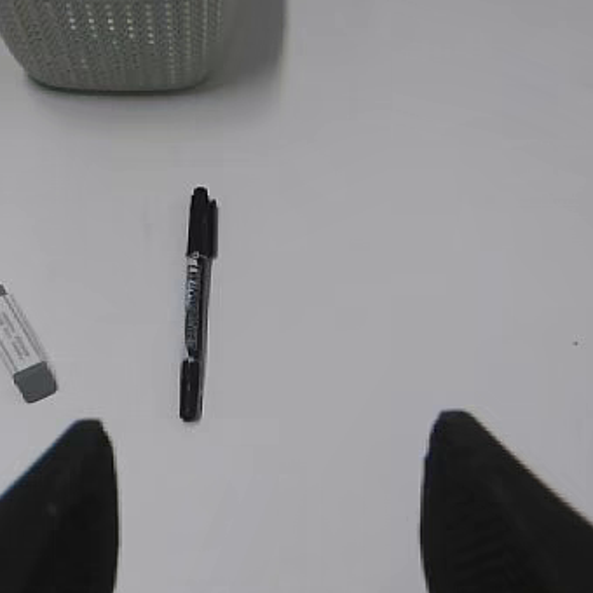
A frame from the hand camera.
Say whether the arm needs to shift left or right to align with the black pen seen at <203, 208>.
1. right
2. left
2
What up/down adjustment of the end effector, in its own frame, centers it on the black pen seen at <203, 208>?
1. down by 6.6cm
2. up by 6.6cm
1
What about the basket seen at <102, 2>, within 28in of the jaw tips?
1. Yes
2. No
1
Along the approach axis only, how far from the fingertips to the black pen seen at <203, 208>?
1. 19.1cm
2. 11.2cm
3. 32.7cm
3
